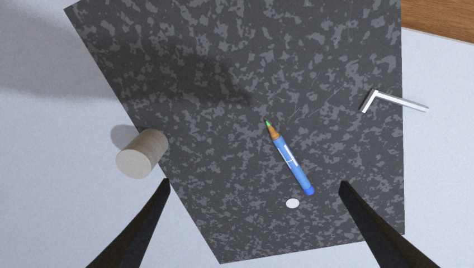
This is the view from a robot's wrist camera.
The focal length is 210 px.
nearest fingertip candidate the hex key located at (393,100) vs the cylinder located at (142,153) - the cylinder
nearest fingertip candidate the coin located at (292,202) vs the marker located at (290,160) - the marker
nearest fingertip candidate the spot at (250,73) vs the spot at (172,92) - the spot at (250,73)
the spot at (288,163) left or right of hand - right
